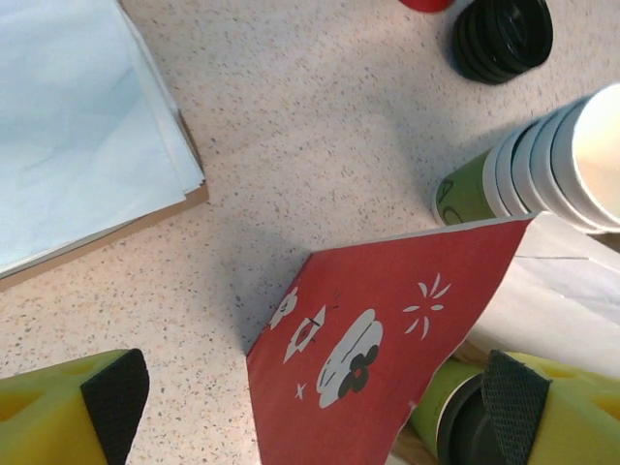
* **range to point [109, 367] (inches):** 3.1
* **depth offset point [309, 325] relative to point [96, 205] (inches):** -1.8
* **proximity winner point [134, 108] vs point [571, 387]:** point [571, 387]
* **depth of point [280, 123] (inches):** 13.9
